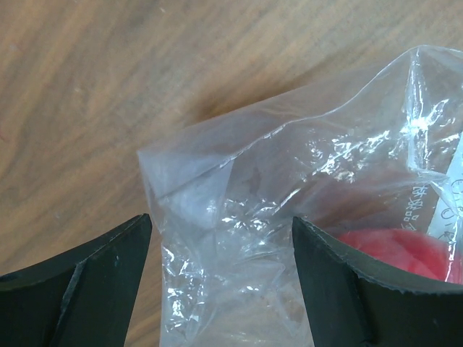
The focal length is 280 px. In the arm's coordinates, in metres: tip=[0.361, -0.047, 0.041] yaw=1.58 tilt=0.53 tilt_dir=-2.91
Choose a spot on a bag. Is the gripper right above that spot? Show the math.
Bag: at (356, 151)
Where the gripper would land: (226, 206)
Offset right in the picture ≈ 0.070 m
Offset up in the picture ≈ 0.034 m
Picture right, in the arm's axes = (cos(yaw), sin(yaw)) = (cos(1.58), sin(1.58)) = (-0.009, 1.000)
Picture up, in the arm's axes = (-sin(yaw), cos(yaw)) = (-1.000, -0.009)
Move = offset right * picture right + offset up * picture up = 0.070 * (-0.009, 1.000) + 0.034 * (-1.000, -0.009) = (-0.035, 0.070) m
Goal = tip + move = (0.361, -0.047) + (-0.035, 0.070) = (0.326, 0.023) m
Length of the move = sqrt((-0.035)^2 + 0.070^2) = 0.078 m
Lined up (within 0.02 m)? 0.078 >= 0.02, so no
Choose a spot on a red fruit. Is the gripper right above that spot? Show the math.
Red fruit: at (410, 251)
Where the gripper would land: (226, 206)
Offset right in the picture ≈ 0.098 m
Offset up in the picture ≈ -0.011 m
Picture right, in the arm's axes = (cos(yaw), sin(yaw)) = (cos(1.58), sin(1.58)) = (-0.009, 1.000)
Picture up, in the arm's axes = (-sin(yaw), cos(yaw)) = (-1.000, -0.009)
Move = offset right * picture right + offset up * picture up = 0.098 * (-0.009, 1.000) + (-0.011) * (-1.000, -0.009) = (0.010, 0.098) m
Goal = tip + move = (0.361, -0.047) + (0.010, 0.098) = (0.371, 0.051) m
Length of the move = sqrt(0.010^2 + 0.098^2) = 0.099 m
Lined up (within 0.02 m)? 0.099 >= 0.02, so no
